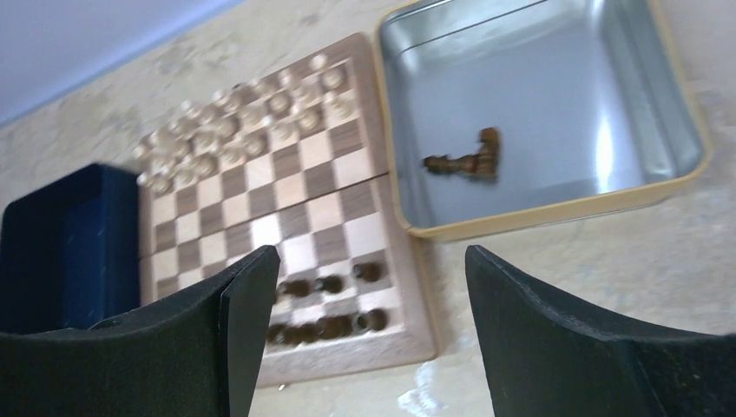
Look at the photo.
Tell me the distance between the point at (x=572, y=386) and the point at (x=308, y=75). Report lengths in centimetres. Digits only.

34.5

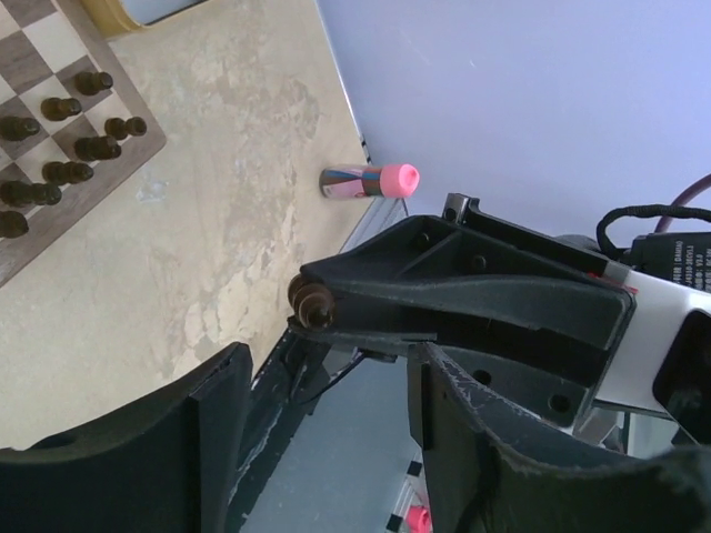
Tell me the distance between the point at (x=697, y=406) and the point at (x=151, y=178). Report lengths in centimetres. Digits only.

42.1

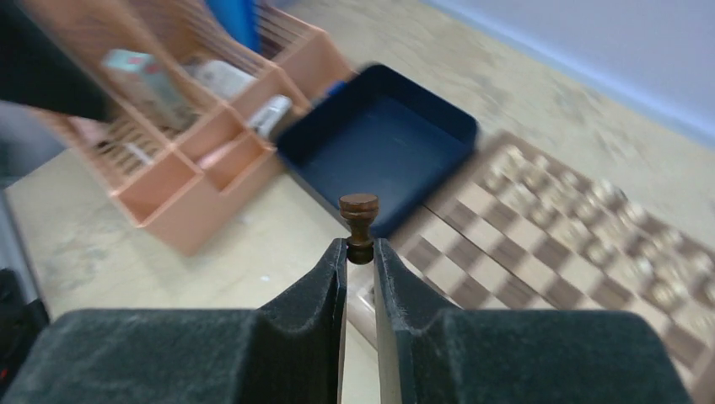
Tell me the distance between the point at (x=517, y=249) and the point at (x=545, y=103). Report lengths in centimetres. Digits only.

22.8

